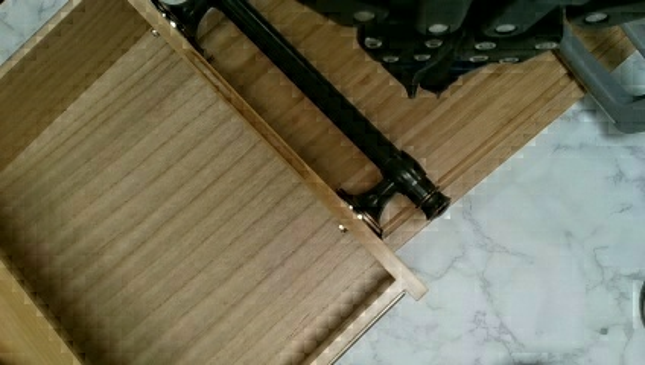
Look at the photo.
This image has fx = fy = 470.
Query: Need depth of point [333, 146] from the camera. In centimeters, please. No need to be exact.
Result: 44 centimeters
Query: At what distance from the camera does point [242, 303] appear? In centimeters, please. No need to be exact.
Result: 43 centimeters
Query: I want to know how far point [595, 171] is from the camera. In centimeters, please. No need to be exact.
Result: 42 centimeters
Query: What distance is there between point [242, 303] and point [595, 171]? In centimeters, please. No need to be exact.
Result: 34 centimeters
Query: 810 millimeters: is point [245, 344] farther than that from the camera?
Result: no
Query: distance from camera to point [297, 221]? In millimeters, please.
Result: 433 millimeters
